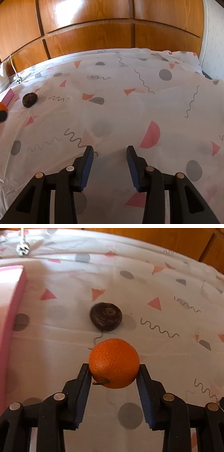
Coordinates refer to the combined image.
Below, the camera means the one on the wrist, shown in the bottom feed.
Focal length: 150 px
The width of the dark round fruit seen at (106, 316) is 43 mm.
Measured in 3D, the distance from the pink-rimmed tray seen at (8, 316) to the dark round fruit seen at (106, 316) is 126 mm.
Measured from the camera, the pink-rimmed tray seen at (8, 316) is 153 mm away.
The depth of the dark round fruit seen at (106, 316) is 195 mm.
